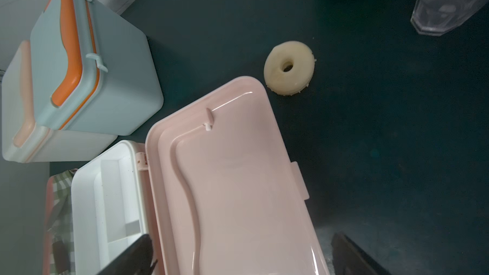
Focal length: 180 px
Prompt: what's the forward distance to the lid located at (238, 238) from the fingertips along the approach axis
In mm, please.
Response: around 65 mm

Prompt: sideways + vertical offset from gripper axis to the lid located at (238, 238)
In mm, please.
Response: left: 1 mm, then down: 80 mm

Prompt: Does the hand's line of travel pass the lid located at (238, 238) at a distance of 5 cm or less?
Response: no

